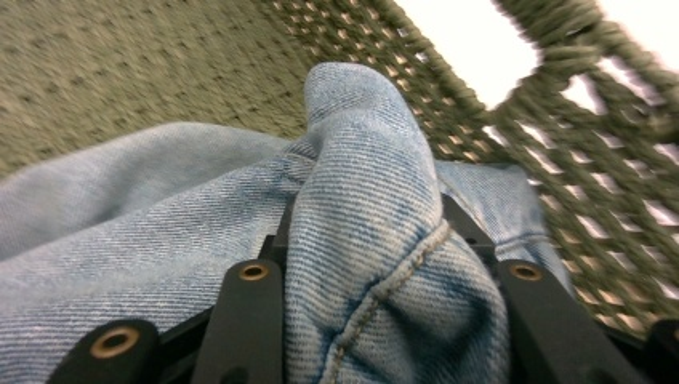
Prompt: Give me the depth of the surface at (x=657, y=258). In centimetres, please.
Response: approximately 13.7 centimetres

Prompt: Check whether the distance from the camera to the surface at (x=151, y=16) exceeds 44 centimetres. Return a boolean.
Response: false

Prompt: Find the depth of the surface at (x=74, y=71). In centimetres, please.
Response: approximately 16.4 centimetres

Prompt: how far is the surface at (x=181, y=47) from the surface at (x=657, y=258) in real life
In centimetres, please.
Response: approximately 23.8 centimetres

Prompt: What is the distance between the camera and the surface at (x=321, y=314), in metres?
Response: approximately 0.071 metres

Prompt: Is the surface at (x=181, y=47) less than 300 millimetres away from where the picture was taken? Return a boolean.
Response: true

